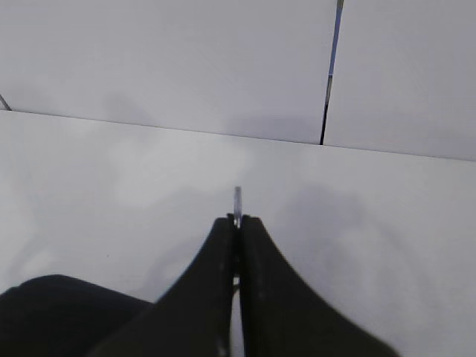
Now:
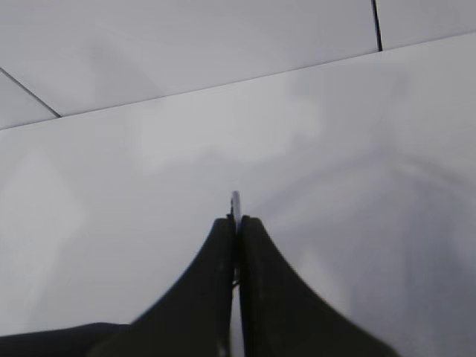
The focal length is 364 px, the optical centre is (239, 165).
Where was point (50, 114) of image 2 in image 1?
[1, 105]
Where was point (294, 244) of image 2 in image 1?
hidden
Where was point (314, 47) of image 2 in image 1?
[272, 126]
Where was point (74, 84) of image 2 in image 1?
[40, 87]
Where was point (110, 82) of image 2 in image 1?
[78, 96]
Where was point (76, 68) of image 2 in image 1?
[50, 74]
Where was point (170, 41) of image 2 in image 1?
[152, 82]
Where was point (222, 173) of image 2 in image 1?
[169, 212]
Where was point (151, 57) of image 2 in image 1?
[128, 88]
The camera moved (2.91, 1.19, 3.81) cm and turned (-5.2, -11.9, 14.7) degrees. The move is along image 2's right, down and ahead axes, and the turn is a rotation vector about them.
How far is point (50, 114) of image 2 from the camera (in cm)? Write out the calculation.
Same point in image 1: (1, 105)
Lens distortion: small
Corrected for the turn = (1, 105) rotated by (5.2, 11.9, -14.7) degrees = (84, 127)
Shift in x = 84 - 50 = 34 px
Pixels from centre = 84 - 239 = -155 px
Depth = (focal length × move right - pixels from centre × move ahead) / shift = (364 × 2.91 - (-155) × 3.81) / 34 = (1059.24 - (-590.55)) / 34 = 1649.79 / 34 = 48.5 cm
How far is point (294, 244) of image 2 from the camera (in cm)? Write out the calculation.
Same point in image 1: hidden, so can't triangulate
Depth ≈ 25.0 cm
